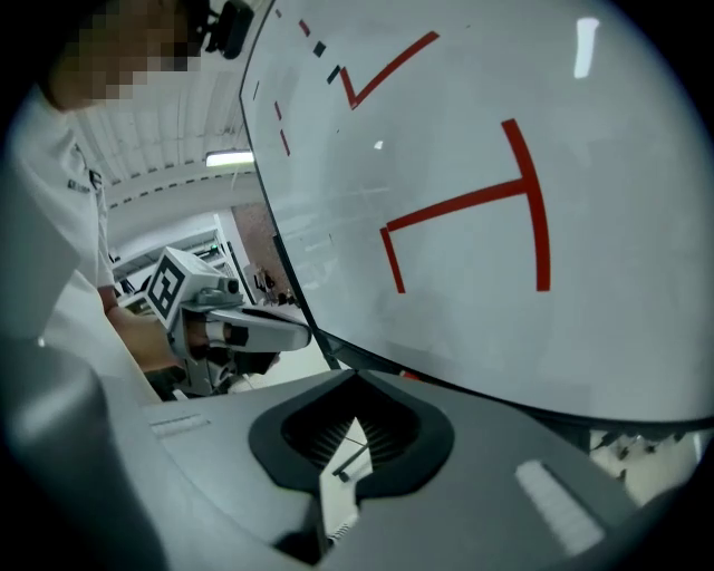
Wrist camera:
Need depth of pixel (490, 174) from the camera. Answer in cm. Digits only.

8.9

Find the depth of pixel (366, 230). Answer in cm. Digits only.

20.4

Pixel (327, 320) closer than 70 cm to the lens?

yes

